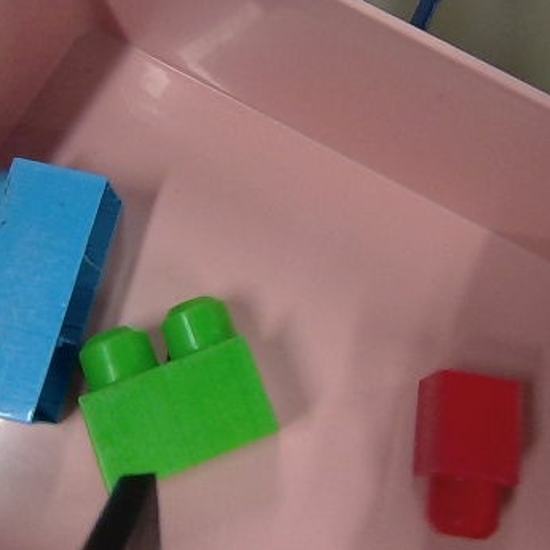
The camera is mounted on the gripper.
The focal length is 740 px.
**Along the viewing direction, how far away is the red block? Round it.**
28 cm

**Right or left: which way to slide the gripper toward the red block?**
right

